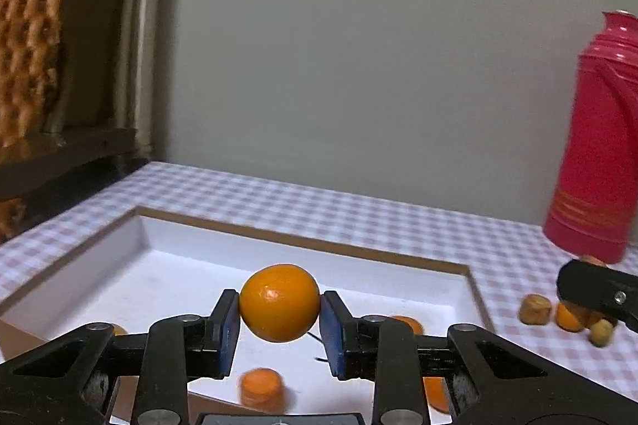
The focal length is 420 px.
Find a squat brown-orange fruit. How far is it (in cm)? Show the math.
Position in the image: (279, 304)
Edge pixels: (279, 264), (279, 342)
Apparent size = 342 - 264 = 78 px
Physical size ≈ 2.8 cm
Distance from the camera = focal length * physical size / apparent size = 420 * 2.8 / 78 = 15.1 cm
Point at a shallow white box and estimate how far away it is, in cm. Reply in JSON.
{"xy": [153, 267], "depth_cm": 37.5}
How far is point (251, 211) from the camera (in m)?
0.548
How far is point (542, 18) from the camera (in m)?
0.521
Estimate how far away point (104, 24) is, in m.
0.614
